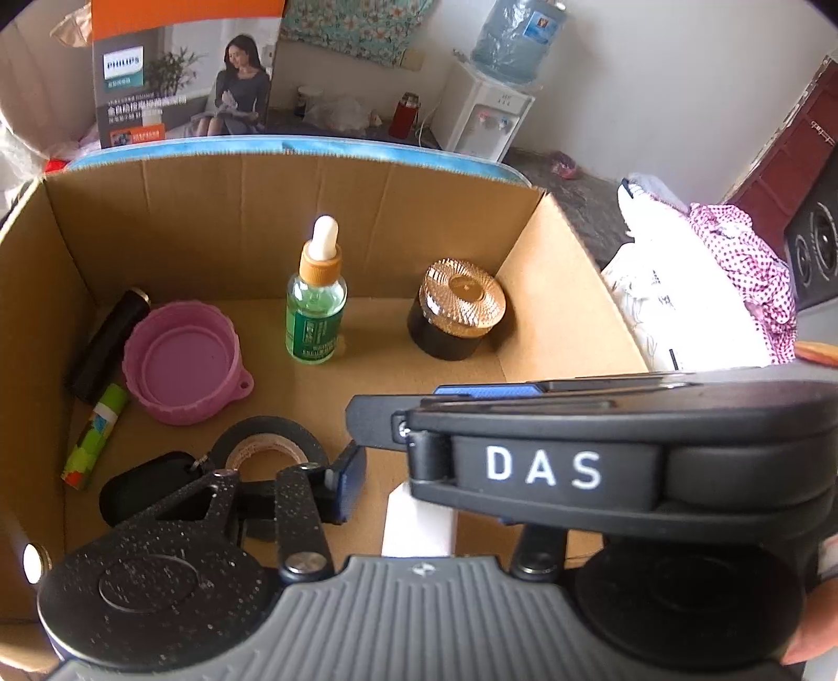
Width-wise, the dropper bottle comes in at 3.2 cm.
The scene depth at the cardboard box seen at (216, 230) is 19.7 cm.
The dropper bottle appears at a camera distance of 19.7 cm.
